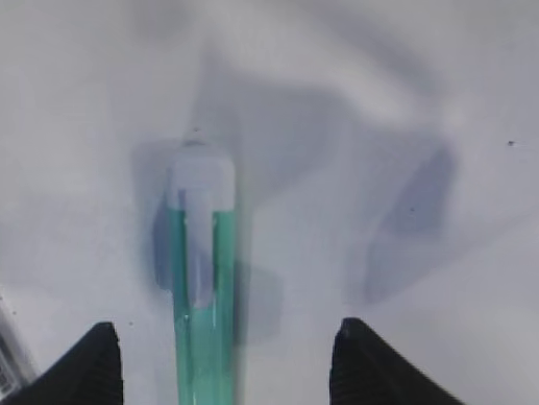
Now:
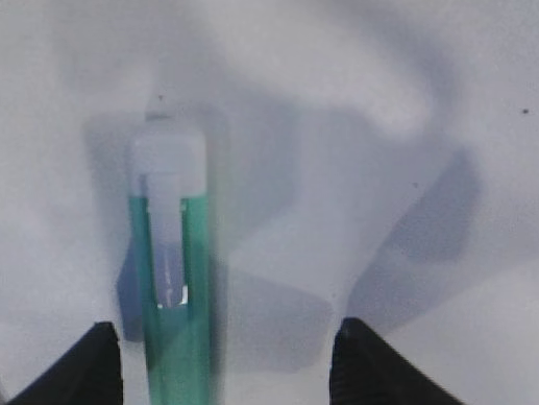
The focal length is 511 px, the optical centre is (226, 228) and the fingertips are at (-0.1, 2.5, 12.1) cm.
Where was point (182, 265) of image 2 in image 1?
[212, 272]
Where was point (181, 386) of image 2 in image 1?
[207, 381]
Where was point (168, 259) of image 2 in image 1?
[200, 265]
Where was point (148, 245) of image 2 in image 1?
[183, 253]
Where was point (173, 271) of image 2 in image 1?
[204, 276]
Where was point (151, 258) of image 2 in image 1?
[185, 264]
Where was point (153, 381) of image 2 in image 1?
[181, 375]
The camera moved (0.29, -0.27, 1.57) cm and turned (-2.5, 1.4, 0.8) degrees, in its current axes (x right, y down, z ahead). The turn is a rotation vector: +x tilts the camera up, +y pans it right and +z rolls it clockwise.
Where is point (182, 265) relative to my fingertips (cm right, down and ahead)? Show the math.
Same point in image 1: (212, 272)
Lens distortion: small, but there's too little parallax to triangulate reliably
Depth by eye: about 10.3 cm
Right of the camera = (x - centre x) * depth / focal length = (182 - 226) * 10.3 / 511 = -0.9 cm
Down from the camera = (y - centre y) * depth / focal length = (265 - 228) * 10.3 / 511 = 0.7 cm
Offset = (right, down, depth) - fingertips = (-0.9, 0.7, 10.3) - (-0.1, 2.5, 12.1) = (-0.8, -1.8, -1.8) cm
Between the fingers? no
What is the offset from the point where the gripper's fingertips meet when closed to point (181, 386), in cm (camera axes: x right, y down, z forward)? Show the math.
Same point in image 1: (207, 381)
Lens distortion: small
Corrected for the turn = (207, 381) rotated by (2.5, -1.4, -0.8) degrees = (197, 357)
Shift in y = 357 - 386 = -29 px
Pixels from centre = 357 - 228 = 129 px
Depth = (focal length * move down - pixels from centre * move ahead) / shift = (511 * (-0.27) - 129 * 1.57) / (-29) = (-137.97 - 202.53) / (-29) = -340.5 / (-29) = 11.7 cm
Right of the camera = (x - centre x) * depth / focal length = (181 - 226) * 11.7 / 511 = -1.0 cm
Down from the camera = (y - centre y) * depth / focal length = (386 - 228) * 11.7 / 511 = 3.6 cm
Offset = (right, down, depth) - fingertips = (-1.0, 3.6, 11.7) - (-0.1, 2.5, 12.1) = (-0.9, 1.1, -0.4) cm
Between the fingers? yes
